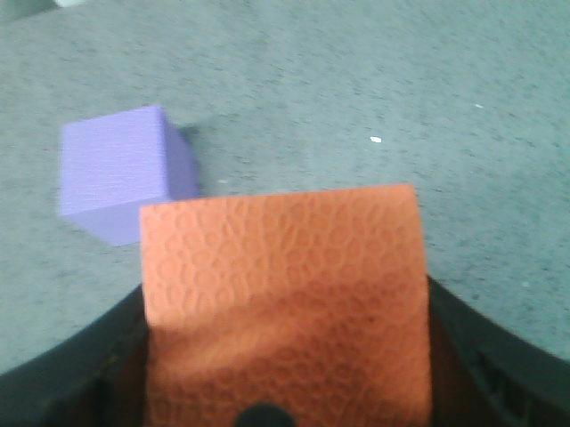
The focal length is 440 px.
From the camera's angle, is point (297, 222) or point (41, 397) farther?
point (297, 222)

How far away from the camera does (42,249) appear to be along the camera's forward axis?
0.979ft

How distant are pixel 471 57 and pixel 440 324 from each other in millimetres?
273

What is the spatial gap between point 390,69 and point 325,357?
0.873 ft

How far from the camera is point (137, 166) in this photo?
241 millimetres

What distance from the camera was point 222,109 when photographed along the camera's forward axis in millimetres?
321

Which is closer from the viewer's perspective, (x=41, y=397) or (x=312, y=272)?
(x=41, y=397)

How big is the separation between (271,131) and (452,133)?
0.122 m

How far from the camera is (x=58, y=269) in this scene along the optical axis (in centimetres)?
29.1

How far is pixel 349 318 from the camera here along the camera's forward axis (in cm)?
9.0

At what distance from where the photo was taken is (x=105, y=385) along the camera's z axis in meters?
0.070

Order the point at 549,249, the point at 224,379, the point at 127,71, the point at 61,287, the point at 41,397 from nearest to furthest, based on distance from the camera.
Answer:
the point at 41,397 < the point at 224,379 < the point at 549,249 < the point at 61,287 < the point at 127,71

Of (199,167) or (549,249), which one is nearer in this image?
(549,249)

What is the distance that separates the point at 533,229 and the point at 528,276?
0.094ft

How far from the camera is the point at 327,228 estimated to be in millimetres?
92

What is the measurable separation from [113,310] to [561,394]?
81 millimetres

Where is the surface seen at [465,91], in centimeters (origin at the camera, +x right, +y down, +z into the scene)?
(12.2, -7.0, 29.9)

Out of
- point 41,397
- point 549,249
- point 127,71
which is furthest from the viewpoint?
point 127,71

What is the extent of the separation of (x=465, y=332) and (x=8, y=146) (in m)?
0.361

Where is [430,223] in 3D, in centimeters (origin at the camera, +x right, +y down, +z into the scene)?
(8.8, 1.8, 26.7)

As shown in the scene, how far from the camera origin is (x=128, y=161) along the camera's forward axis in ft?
0.798

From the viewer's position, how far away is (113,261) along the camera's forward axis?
0.287 metres

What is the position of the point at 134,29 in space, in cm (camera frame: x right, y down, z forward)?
(-12.6, -13.7, 36.7)
